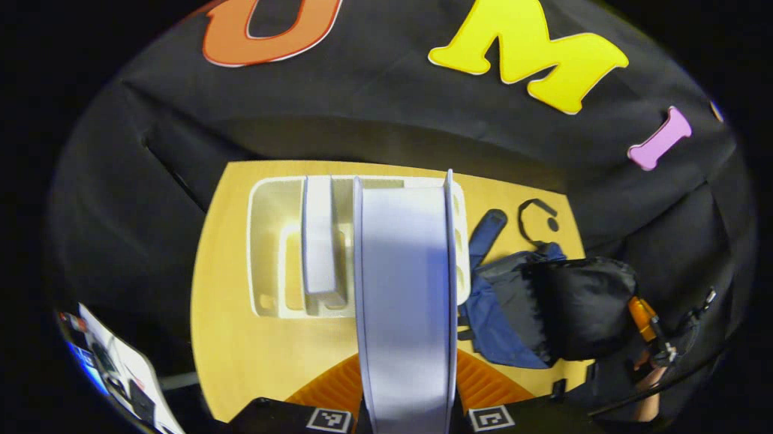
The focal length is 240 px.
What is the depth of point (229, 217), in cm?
41.9
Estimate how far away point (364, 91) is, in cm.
35.1
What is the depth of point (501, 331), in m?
0.50
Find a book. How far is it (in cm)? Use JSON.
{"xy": [404, 314], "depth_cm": 9.7}
